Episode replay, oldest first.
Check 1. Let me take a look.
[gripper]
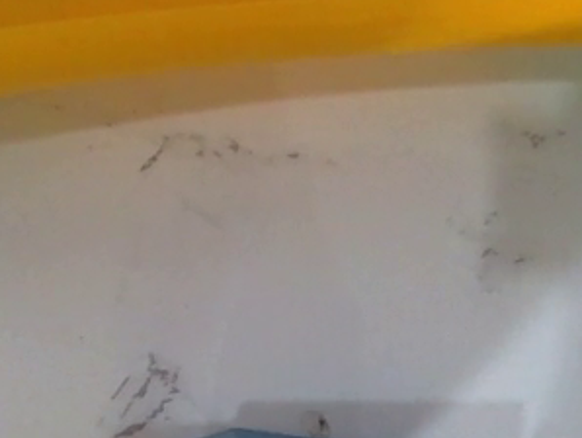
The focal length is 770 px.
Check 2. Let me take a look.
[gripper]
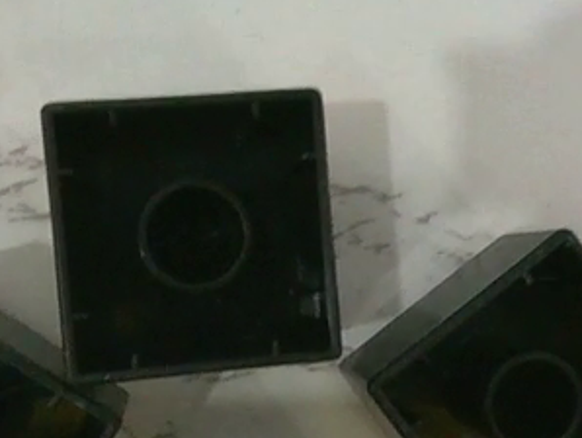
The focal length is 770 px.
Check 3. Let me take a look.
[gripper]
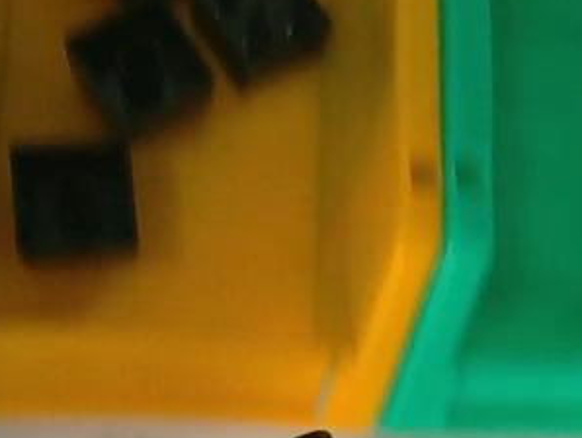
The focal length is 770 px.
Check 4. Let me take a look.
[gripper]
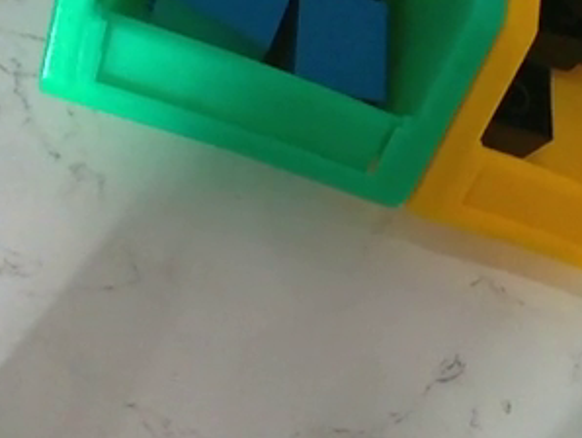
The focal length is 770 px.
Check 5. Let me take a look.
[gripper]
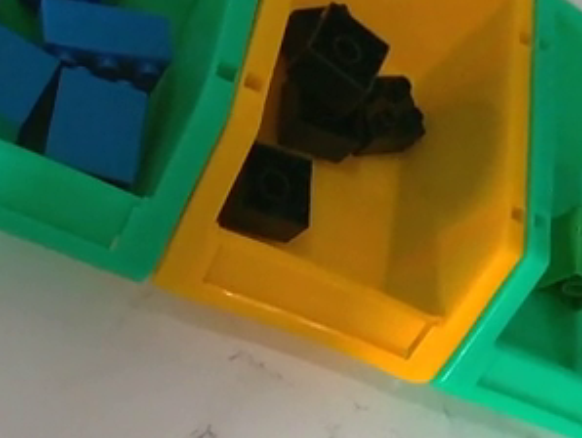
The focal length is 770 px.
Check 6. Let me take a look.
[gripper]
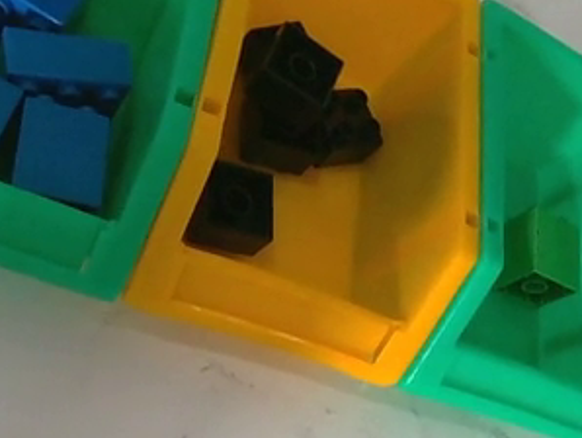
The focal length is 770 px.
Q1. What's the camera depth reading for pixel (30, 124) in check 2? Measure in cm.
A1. 10.8

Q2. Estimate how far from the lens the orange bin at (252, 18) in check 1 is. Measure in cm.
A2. 8.6

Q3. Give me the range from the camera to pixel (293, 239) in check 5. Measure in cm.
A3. 33.1

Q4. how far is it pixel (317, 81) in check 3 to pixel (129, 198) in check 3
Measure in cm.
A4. 7.9

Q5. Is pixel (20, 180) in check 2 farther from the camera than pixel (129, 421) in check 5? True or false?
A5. False

